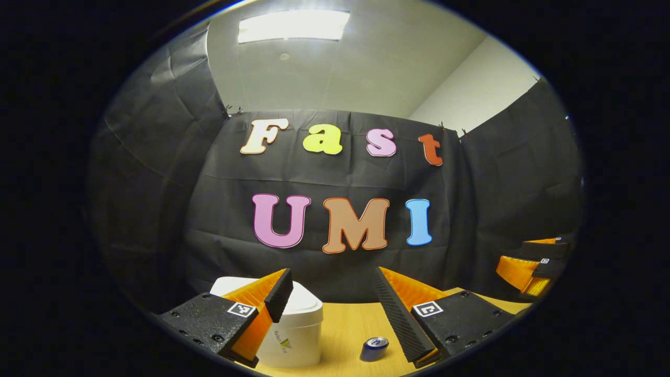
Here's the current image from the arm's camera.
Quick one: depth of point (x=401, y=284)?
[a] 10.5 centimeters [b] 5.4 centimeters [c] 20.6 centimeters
[a] 10.5 centimeters
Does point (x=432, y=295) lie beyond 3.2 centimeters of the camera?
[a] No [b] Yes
[b] Yes
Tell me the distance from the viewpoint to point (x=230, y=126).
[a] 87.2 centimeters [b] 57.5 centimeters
[a] 87.2 centimeters
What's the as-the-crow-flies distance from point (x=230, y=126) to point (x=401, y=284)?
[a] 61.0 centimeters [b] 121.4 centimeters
[b] 121.4 centimeters
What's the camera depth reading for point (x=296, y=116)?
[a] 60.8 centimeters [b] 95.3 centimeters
[b] 95.3 centimeters
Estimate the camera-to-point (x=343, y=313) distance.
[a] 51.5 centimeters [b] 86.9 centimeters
[a] 51.5 centimeters
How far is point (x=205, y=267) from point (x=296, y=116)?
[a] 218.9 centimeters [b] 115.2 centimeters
[b] 115.2 centimeters
